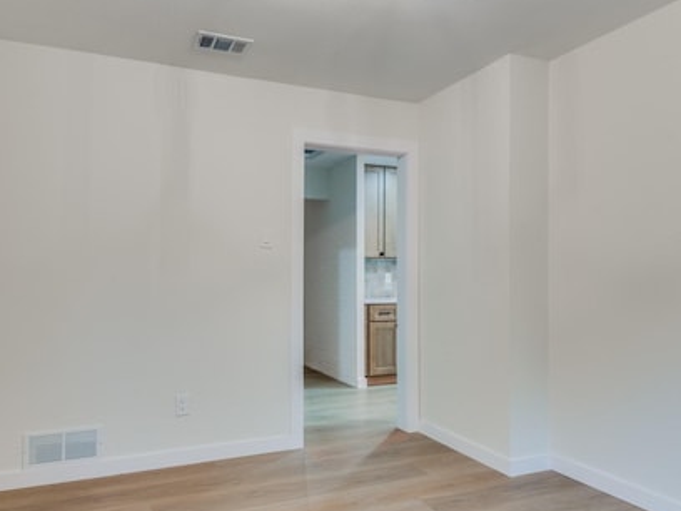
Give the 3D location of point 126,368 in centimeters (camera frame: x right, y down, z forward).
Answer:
(-124, 65, 264)

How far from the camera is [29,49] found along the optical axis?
2.52 m

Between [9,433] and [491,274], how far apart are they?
2.84 m

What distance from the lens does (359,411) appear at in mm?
4093

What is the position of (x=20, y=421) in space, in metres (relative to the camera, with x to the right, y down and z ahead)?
(-1.71, 0.89, 2.37)

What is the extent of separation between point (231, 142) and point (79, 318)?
137cm

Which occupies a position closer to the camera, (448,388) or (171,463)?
(171,463)

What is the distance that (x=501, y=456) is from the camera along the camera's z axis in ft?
9.30

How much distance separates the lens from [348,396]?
4.64 metres

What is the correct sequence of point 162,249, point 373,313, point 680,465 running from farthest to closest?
point 373,313 → point 162,249 → point 680,465

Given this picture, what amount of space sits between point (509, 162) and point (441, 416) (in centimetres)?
172

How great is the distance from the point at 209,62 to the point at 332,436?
2582mm

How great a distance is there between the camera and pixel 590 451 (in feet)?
8.95

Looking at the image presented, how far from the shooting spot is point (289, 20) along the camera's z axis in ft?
8.00

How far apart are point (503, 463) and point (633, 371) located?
86cm

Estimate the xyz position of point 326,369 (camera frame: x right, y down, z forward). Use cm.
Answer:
(-19, 138, 569)

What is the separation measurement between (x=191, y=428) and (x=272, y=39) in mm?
2257

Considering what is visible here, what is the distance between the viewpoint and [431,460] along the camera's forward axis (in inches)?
118

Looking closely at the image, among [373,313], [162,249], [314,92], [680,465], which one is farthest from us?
[373,313]

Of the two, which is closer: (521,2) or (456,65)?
(521,2)

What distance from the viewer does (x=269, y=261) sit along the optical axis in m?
3.10

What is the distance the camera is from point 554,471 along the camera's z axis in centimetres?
287
